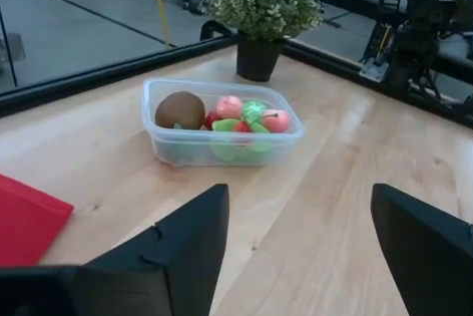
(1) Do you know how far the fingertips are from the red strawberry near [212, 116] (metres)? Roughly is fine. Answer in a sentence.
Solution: Distance from the claw tips to the red strawberry near [212, 116] is estimated at 0.29 metres.
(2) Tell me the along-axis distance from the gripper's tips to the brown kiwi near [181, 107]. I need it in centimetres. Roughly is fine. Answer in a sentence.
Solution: The axial distance from the jaws to the brown kiwi near [181, 107] is 26 centimetres.
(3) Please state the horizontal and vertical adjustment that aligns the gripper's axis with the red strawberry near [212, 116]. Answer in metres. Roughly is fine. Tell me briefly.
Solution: Shift 0.08 metres left and 0.05 metres down.
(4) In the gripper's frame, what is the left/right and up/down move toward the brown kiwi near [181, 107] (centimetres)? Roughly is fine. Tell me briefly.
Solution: Move 11 centimetres left and 3 centimetres down.
